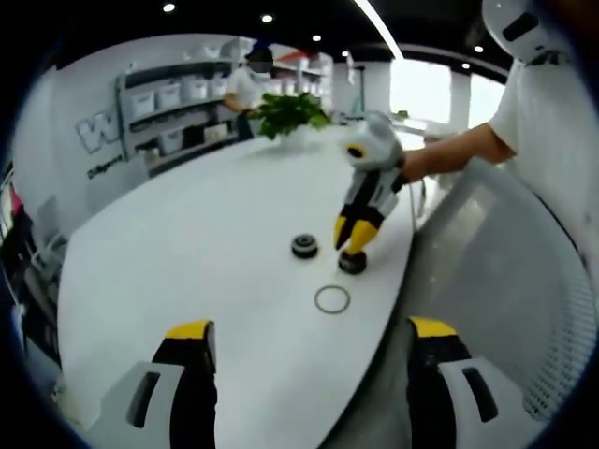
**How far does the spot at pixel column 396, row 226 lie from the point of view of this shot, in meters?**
0.363 m

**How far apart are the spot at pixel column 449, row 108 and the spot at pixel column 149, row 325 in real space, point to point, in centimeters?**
553.4 cm

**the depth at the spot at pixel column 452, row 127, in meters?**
3.311 m

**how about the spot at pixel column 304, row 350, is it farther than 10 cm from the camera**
Yes

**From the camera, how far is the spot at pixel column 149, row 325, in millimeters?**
198 mm

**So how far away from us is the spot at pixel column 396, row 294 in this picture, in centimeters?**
24.0 cm

